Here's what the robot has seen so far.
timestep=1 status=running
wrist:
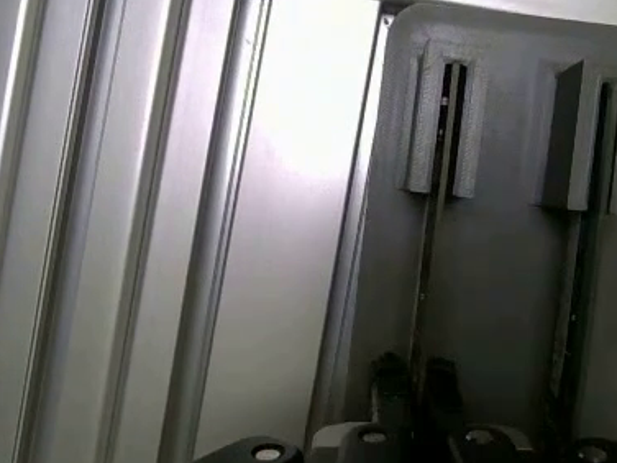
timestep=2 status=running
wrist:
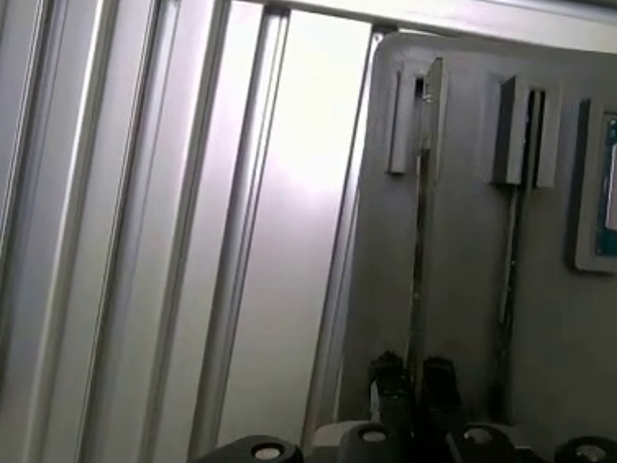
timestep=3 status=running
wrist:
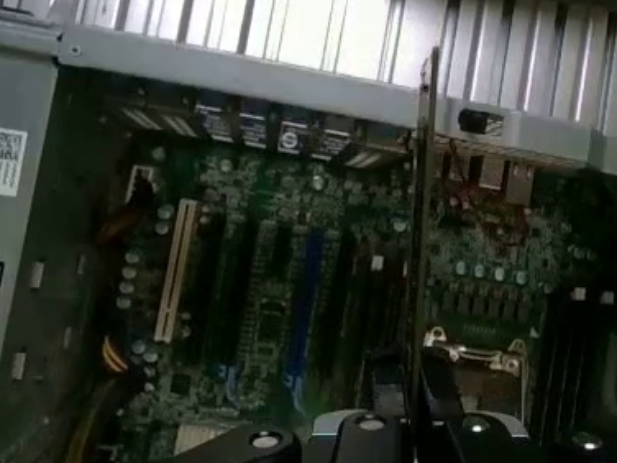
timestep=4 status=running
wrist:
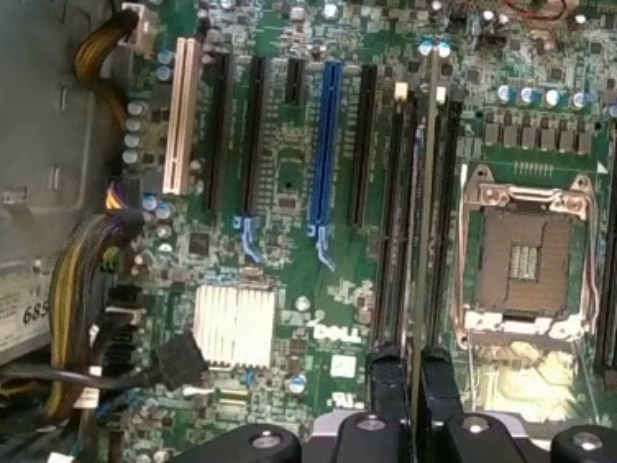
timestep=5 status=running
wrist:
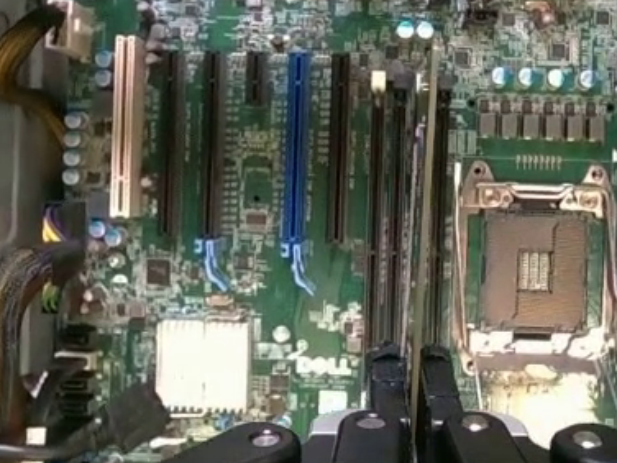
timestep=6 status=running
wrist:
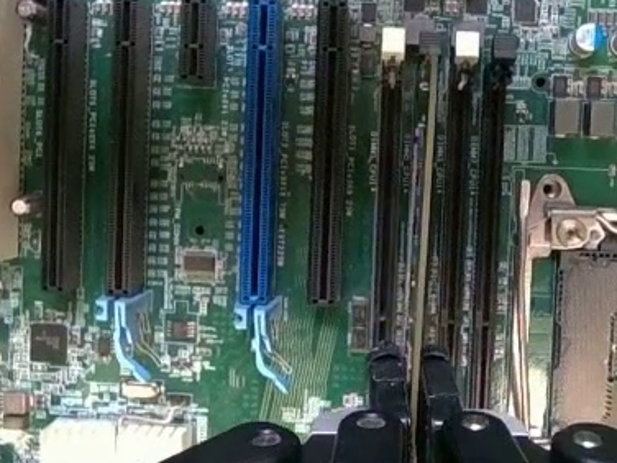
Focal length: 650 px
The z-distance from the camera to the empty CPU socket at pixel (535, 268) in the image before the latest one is 30.3 cm.
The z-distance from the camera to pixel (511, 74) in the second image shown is 21.7 cm.
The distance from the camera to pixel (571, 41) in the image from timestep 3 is 44.1 cm.
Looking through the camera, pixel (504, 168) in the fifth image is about 30.2 cm away.
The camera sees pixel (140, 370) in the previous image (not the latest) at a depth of 32.9 cm.
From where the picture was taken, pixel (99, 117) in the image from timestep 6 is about 20.4 cm away.
